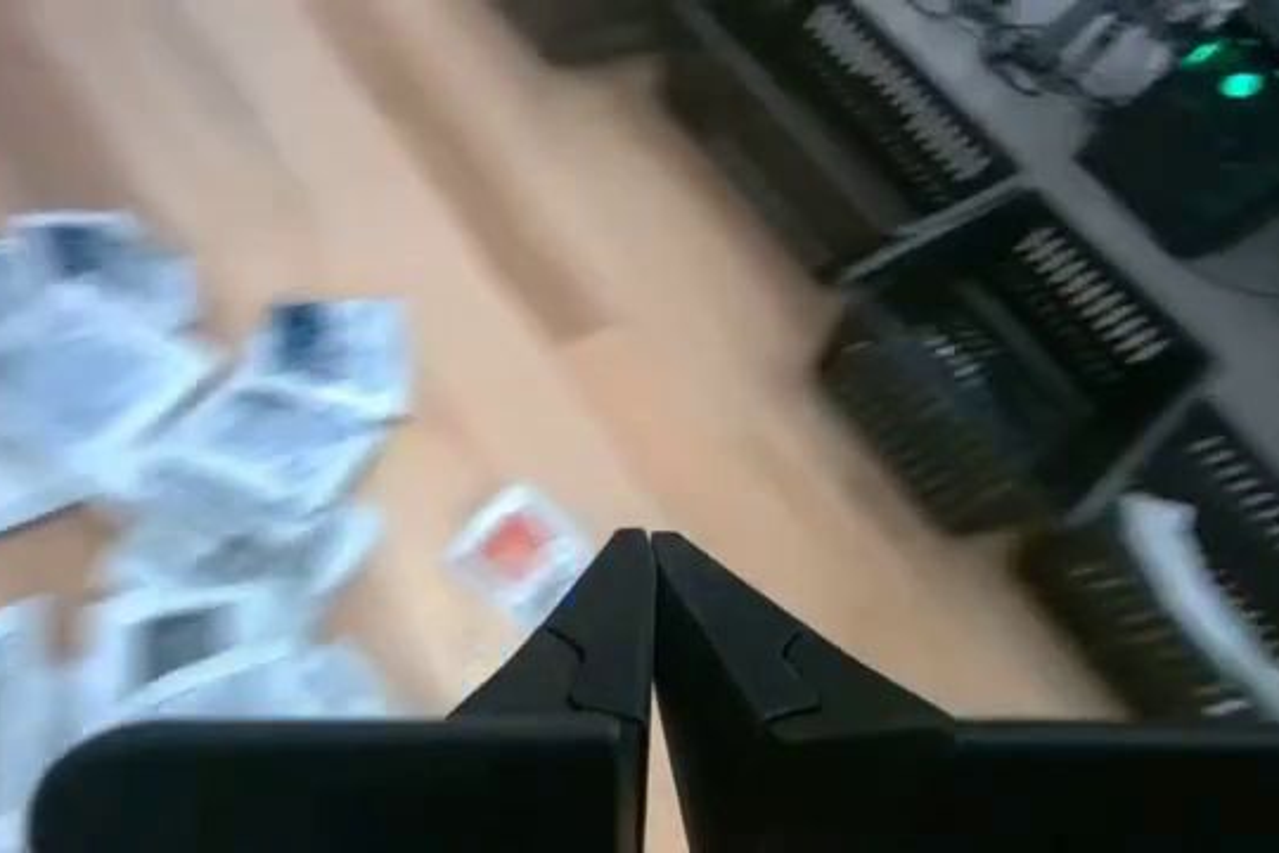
<question>With the black basket at (1014, 370) in the right hand and the white packet at (93, 249) in the left, each pinched across its width, which hand has the larger gap between its fingers, left arm or right arm?
[A] left arm
[B] right arm</question>
<answer>[B]</answer>
<question>If the camera can't move and both are equally far away, which of the black basket at (1014, 370) or the white packet at (93, 249) would need a more wide-angle setting to fill the picture?
[A] the white packet
[B] the black basket</question>
<answer>[B]</answer>
